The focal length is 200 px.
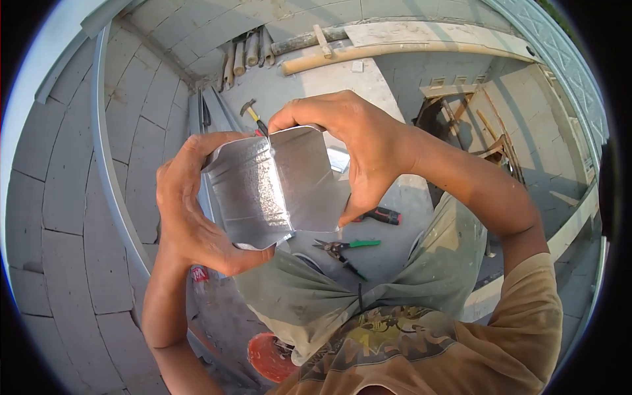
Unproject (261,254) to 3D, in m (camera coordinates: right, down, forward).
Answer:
(-0.036, 0.049, 0.151)

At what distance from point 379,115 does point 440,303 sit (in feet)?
1.232

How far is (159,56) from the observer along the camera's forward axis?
739mm

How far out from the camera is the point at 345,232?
703mm

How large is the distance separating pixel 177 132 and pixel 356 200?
113.8 centimetres

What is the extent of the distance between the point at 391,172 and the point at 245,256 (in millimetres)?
134

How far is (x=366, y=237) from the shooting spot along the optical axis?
26.69 inches

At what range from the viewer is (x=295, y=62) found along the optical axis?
85.5 centimetres

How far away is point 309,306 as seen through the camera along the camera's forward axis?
1.129 feet

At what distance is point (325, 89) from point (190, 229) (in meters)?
0.864

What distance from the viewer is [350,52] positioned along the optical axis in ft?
2.626

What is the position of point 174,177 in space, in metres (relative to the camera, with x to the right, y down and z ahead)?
(-0.084, -0.009, 0.109)

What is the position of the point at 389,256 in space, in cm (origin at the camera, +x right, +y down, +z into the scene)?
(28.6, 22.5, 63.4)

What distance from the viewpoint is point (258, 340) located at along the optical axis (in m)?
0.585

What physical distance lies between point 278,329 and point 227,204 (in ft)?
1.011

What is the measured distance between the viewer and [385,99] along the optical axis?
774mm

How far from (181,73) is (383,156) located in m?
1.399

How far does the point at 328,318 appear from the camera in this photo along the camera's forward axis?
0.353 meters
